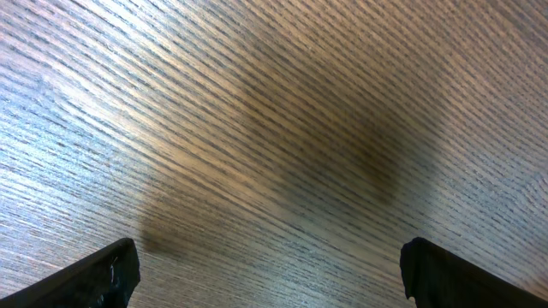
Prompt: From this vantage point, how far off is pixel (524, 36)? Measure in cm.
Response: 9.0 cm

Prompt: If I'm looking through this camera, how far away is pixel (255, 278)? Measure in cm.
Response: 11.3 cm

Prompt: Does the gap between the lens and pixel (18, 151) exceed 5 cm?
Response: Yes

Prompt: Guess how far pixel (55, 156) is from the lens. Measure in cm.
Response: 8.9 cm

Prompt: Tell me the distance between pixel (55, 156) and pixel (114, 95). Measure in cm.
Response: 2.9 cm

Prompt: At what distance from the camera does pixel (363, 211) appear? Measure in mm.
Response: 107 mm

